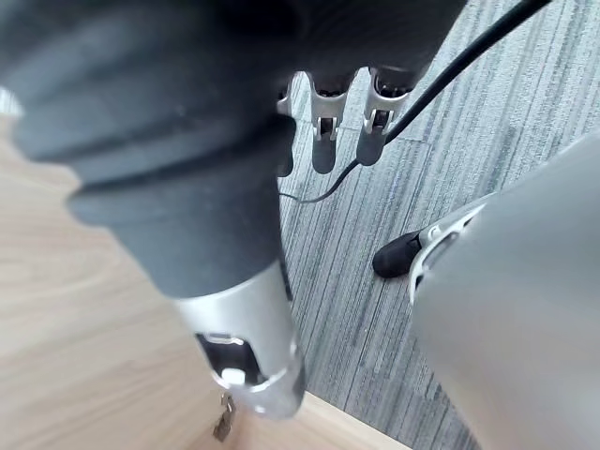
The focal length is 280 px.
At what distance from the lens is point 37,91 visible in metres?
0.04

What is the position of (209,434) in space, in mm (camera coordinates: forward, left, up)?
(524, 152, -370)

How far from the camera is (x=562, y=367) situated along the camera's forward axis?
0.08 metres

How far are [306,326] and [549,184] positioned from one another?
24.52 inches

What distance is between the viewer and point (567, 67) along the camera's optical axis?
492 mm

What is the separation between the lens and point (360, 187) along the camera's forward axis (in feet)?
2.06

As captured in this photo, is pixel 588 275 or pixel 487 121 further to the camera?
pixel 487 121

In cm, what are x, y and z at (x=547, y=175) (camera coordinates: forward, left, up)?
(10.3, -9.4, 2.2)

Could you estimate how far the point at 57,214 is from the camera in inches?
9.95

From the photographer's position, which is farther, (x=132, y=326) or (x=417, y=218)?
(x=417, y=218)

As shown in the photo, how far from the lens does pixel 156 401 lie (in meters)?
0.39

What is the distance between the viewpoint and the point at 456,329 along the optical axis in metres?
0.13

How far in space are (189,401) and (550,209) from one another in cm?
52.6

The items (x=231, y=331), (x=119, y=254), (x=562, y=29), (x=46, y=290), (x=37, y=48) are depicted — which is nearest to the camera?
(x=37, y=48)

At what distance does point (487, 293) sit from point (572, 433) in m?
0.05

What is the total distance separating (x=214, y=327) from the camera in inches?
2.41

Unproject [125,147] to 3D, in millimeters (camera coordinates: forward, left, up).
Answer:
(44, 26, 14)

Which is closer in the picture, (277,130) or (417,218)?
(277,130)

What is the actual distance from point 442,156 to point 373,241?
217 millimetres

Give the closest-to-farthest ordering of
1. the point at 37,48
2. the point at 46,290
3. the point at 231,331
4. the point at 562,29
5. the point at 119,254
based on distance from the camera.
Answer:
the point at 37,48 → the point at 231,331 → the point at 46,290 → the point at 119,254 → the point at 562,29

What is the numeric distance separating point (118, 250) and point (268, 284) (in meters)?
0.31

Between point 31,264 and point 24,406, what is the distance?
132mm

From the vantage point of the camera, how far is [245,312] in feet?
0.20
